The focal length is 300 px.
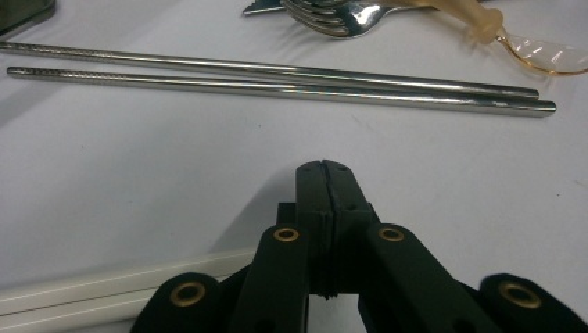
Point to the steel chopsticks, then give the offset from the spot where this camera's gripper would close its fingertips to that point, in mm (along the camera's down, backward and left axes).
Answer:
(278, 88), offset (-42, -17, 17)

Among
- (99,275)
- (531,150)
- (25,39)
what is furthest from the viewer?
(531,150)

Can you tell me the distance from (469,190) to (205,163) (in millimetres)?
110

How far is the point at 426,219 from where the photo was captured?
11.9 cm

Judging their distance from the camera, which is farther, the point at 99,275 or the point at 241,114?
the point at 241,114

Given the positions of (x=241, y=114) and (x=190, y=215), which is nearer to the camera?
(x=190, y=215)

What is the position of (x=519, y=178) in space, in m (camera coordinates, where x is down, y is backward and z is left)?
(0.005, -0.136, -0.103)

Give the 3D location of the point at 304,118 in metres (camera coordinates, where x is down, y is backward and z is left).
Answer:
(-0.021, -0.129, -0.004)

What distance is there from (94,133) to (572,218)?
20.0 centimetres

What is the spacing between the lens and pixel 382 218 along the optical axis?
4.58 inches

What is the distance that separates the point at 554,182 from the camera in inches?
5.45

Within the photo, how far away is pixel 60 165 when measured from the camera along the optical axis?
4.07 inches

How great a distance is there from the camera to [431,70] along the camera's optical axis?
15.5 cm

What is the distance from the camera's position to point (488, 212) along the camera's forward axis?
126 millimetres

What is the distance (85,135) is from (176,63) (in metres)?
0.046

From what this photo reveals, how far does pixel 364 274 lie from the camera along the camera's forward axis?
0.071 m

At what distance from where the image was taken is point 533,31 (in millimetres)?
184

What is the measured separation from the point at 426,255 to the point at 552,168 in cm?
12.6
